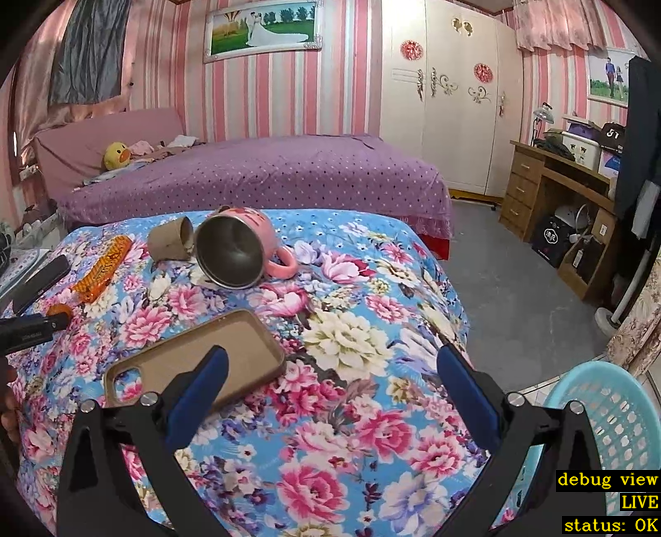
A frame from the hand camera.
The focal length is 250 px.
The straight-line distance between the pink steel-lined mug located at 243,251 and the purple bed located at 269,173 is 69.6 cm.
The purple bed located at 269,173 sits 86.0 cm from the camera.
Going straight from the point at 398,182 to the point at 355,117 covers 203.7 cm.
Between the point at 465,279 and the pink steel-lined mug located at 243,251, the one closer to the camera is the pink steel-lined mug located at 243,251.
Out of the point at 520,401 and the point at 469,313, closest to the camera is the point at 520,401.
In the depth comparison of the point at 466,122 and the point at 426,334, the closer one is the point at 426,334.
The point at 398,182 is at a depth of 86.6 cm.
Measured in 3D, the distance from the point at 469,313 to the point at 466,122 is 196.6 cm.
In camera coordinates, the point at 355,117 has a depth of 239.8 cm.
